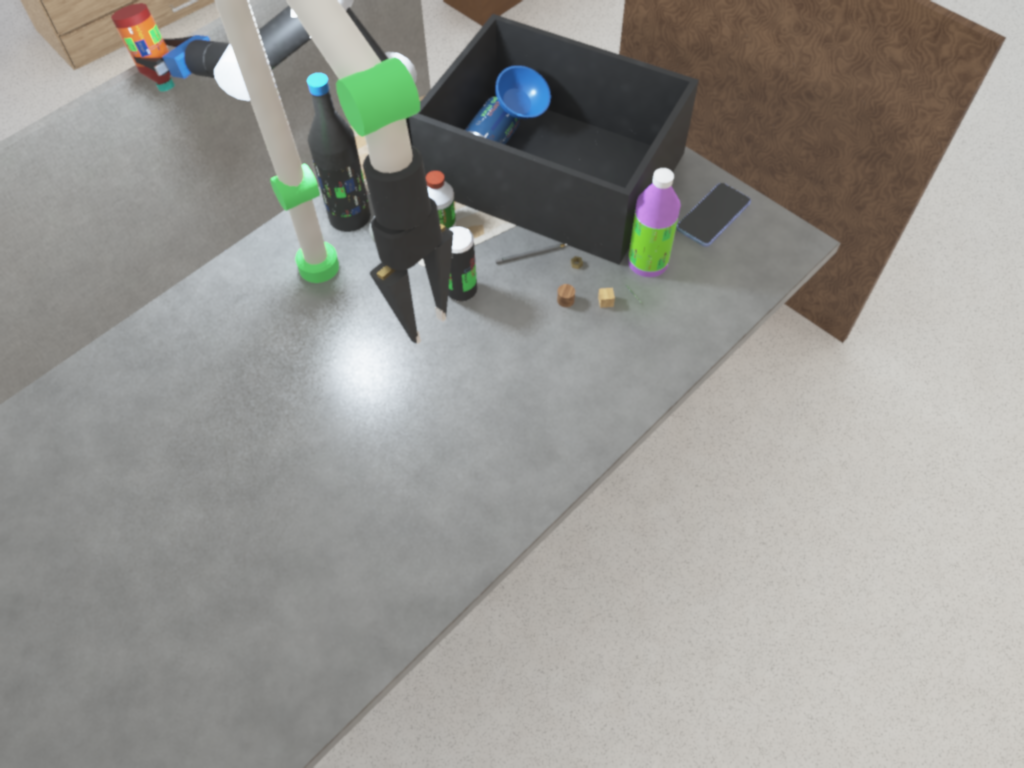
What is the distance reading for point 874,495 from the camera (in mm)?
2054

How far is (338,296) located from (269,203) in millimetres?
674

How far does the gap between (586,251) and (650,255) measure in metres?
0.126

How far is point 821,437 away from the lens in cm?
213.3

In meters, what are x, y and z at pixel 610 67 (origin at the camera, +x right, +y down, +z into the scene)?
(0.175, -0.561, 1.618)

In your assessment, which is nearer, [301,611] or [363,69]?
[363,69]

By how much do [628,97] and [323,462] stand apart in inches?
33.57

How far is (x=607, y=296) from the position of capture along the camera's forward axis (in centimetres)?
150.8

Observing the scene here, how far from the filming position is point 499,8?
293.1 cm

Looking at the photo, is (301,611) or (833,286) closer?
(301,611)

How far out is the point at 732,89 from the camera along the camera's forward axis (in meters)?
2.008

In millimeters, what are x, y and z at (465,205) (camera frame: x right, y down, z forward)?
(-84, -322, 1644)

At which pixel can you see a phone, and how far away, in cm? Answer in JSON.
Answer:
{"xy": [713, 214], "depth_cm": 161.9}

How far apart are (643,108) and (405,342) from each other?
2.033 feet

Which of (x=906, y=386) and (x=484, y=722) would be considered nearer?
(x=484, y=722)

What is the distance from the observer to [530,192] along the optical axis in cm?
153.1

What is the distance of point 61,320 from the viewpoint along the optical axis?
1862 millimetres

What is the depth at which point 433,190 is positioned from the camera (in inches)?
60.10
